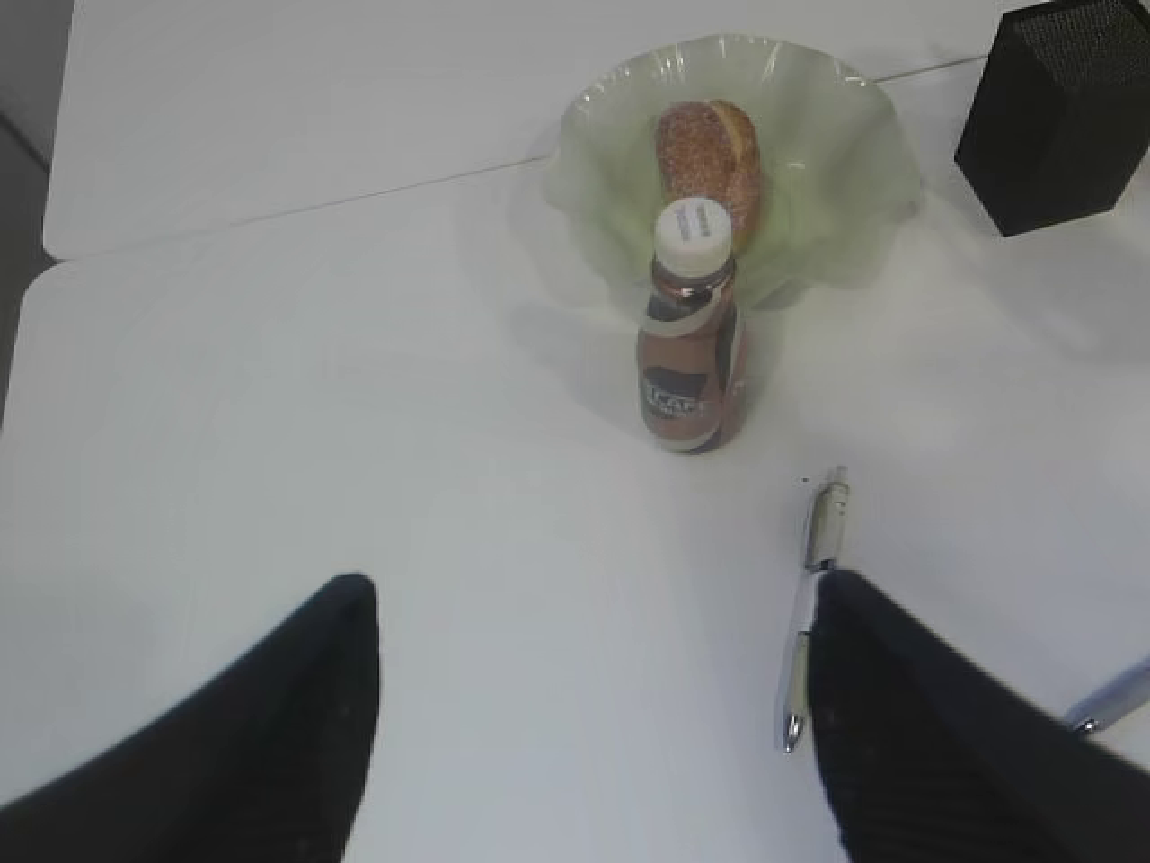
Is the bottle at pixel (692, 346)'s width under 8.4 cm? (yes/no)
yes
